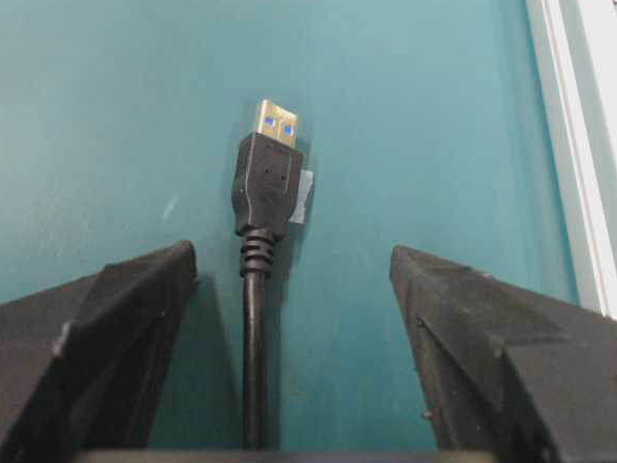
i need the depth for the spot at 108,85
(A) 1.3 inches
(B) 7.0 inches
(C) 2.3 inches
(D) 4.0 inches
(B)
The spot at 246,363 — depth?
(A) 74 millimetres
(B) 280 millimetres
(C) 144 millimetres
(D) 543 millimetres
(C)
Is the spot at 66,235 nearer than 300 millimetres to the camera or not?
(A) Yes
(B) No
(A)
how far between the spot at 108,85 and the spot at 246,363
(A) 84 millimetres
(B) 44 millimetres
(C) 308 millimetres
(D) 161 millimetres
(A)
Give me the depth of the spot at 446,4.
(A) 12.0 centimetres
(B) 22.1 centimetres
(B)
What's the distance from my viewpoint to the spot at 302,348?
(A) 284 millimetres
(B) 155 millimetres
(B)
